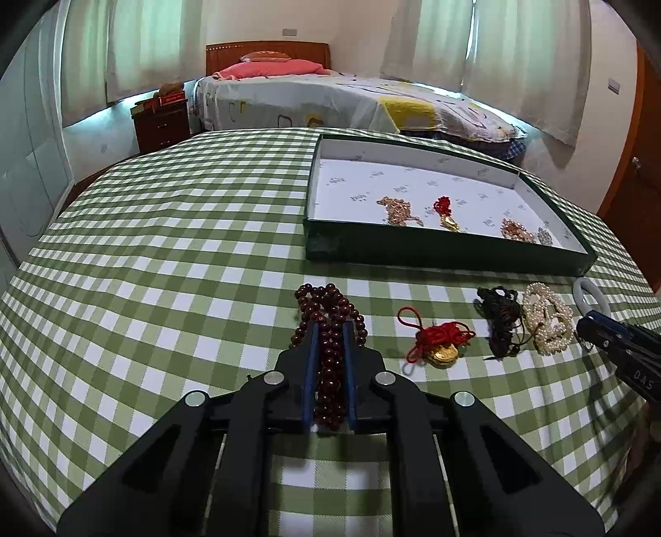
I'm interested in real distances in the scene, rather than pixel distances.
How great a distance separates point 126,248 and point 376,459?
254 mm

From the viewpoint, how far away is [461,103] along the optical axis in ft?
3.49

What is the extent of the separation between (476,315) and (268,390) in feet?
0.49

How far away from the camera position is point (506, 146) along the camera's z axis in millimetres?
1072

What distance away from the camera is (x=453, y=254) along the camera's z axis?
0.573ft

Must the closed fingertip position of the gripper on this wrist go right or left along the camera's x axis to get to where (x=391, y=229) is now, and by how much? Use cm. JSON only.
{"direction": "right", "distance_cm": 3.9}

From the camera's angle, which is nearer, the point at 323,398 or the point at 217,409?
the point at 217,409

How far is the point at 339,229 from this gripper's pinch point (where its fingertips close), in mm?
66

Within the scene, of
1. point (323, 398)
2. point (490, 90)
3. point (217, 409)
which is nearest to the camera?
point (217, 409)

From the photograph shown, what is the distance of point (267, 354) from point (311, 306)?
0.04 metres

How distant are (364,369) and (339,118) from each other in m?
0.66

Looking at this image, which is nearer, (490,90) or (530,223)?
(530,223)

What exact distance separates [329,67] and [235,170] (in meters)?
2.86

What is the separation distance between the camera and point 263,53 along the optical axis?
5.105ft

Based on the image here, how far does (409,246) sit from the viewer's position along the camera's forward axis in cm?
17.0

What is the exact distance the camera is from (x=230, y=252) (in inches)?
7.27

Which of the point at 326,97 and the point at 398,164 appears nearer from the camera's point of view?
the point at 398,164

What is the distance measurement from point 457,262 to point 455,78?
6.369ft

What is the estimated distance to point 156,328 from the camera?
0.430 feet

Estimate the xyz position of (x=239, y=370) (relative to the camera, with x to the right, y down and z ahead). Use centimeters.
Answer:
(-4.9, 5.5, 12.1)

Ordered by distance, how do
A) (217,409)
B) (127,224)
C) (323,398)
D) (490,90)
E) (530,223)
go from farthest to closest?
(490,90) → (530,223) → (127,224) → (323,398) → (217,409)

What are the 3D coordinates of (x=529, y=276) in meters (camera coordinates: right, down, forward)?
(0.189, 0.010, 0.188)

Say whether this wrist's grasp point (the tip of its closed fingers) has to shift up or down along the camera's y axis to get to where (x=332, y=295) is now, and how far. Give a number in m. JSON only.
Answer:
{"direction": "up", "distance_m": 0.019}

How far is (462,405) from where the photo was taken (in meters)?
0.06

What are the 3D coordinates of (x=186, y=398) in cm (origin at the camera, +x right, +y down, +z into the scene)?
(-4.5, 4.1, 6.2)

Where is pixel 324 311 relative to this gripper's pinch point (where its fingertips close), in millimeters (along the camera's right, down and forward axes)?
(-3, -10, 8)

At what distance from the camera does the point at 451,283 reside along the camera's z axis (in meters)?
0.18
